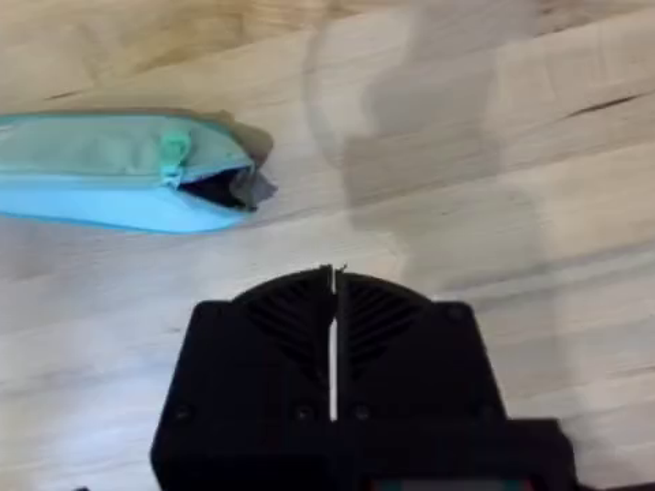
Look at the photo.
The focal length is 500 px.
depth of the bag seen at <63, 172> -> I'd estimate 0.308 meters.
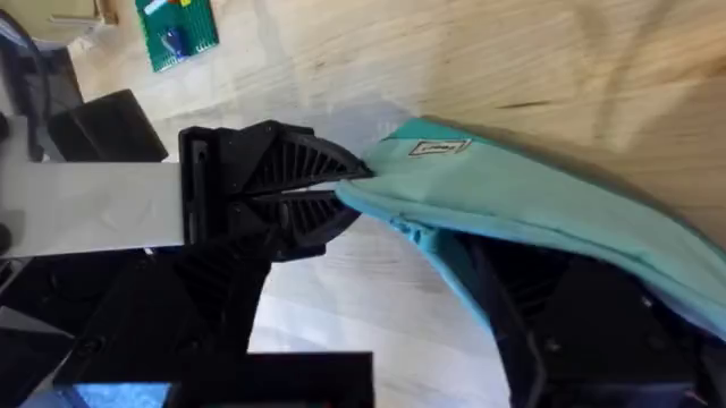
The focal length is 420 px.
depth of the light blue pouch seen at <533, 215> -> I'd estimate 0.195 meters.
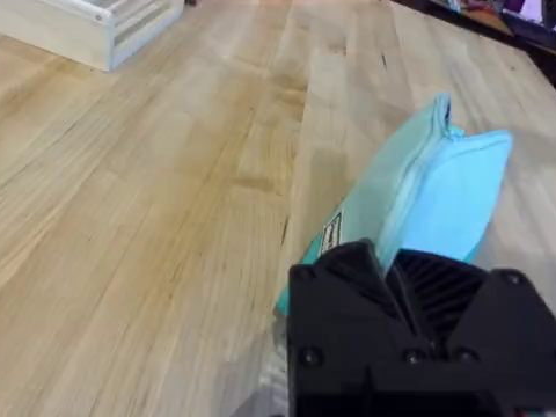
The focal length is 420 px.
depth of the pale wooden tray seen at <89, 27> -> I'd estimate 0.357 meters.
